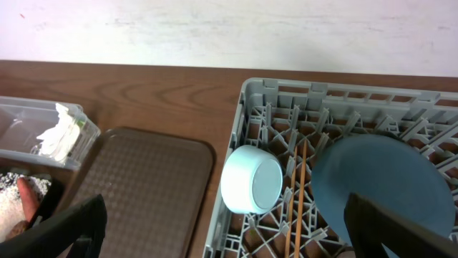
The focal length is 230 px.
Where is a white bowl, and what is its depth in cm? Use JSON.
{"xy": [252, 176], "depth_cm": 35.2}
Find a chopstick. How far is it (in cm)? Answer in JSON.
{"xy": [293, 176], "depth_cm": 44.7}
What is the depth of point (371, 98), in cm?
45.5
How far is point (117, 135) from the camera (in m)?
0.573
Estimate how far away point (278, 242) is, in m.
0.411
